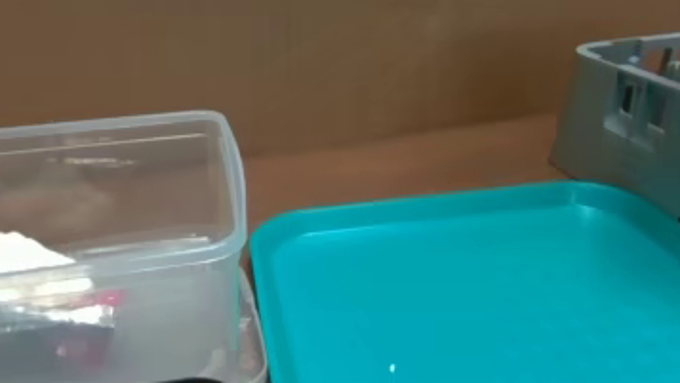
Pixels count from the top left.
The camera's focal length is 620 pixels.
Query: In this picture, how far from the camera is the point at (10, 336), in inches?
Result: 10.4
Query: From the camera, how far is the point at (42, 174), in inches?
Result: 16.2
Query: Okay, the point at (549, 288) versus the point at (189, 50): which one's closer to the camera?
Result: point at (549, 288)
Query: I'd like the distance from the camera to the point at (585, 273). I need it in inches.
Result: 17.2
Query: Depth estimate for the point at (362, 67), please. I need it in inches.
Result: 24.9
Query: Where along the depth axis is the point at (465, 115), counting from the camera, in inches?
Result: 27.4
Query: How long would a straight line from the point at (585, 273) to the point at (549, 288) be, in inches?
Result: 1.3
